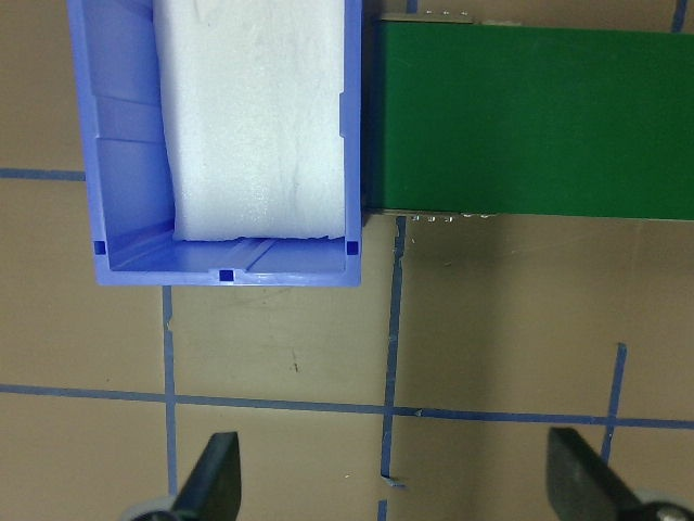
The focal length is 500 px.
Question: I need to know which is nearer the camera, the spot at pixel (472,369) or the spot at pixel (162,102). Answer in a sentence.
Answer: Depth-wise, of the spot at pixel (472,369) and the spot at pixel (162,102), the nearer is the spot at pixel (162,102).

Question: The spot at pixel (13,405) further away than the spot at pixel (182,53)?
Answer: yes

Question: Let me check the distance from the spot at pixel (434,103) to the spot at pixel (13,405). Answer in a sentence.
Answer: The distance from the spot at pixel (434,103) to the spot at pixel (13,405) is 21.8 in.

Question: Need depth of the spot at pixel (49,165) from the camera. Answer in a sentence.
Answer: As far as I can tell, the spot at pixel (49,165) is 19.9 in from the camera.

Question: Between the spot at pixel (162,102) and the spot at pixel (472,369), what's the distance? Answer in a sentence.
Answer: The distance of the spot at pixel (162,102) from the spot at pixel (472,369) is about 15.9 in.

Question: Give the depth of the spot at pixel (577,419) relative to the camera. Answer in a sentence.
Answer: The distance from the camera to the spot at pixel (577,419) is 21.4 in.

